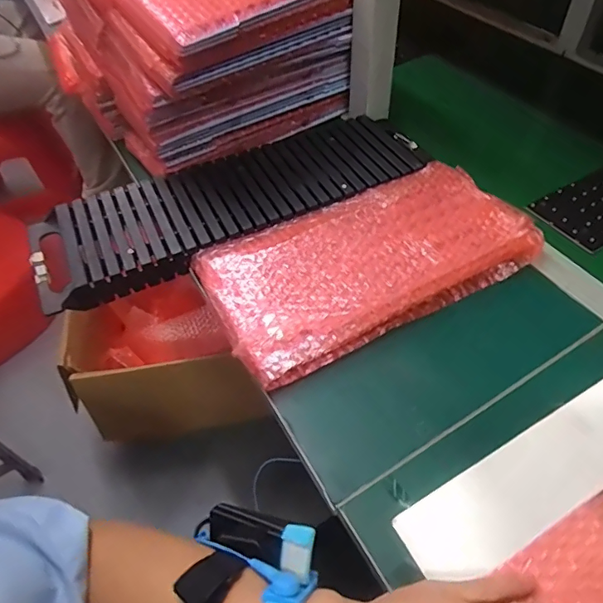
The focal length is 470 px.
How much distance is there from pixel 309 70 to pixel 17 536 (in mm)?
571

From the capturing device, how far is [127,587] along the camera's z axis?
292 millimetres

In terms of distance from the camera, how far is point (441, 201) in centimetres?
51.4

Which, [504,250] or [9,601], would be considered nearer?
[9,601]

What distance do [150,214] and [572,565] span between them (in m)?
0.49

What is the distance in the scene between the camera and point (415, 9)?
0.98m

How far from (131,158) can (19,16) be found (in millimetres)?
1529

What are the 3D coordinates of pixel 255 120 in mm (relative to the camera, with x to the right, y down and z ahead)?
(-61, -238, 614)

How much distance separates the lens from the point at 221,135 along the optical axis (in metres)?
0.60

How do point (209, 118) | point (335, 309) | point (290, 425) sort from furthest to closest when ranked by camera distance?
point (209, 118) > point (335, 309) > point (290, 425)

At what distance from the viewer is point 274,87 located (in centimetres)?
59.1

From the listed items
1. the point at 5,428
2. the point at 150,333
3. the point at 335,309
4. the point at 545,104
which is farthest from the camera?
the point at 5,428

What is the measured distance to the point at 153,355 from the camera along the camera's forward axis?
107.0 centimetres

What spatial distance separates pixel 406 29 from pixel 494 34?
23.5 cm

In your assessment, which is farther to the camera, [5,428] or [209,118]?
[5,428]

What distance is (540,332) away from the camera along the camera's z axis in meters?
0.46

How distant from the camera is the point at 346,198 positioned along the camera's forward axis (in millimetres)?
520

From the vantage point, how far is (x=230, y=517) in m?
0.35

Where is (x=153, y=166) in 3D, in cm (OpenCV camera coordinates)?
(-19.0, -17.5, 61.0)

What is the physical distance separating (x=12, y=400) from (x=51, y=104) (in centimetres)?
85.6

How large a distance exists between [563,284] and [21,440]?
1.35 meters

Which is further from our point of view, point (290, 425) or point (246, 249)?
point (246, 249)

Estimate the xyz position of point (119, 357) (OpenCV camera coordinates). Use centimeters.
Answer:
(-40.3, 12.2, 106.9)
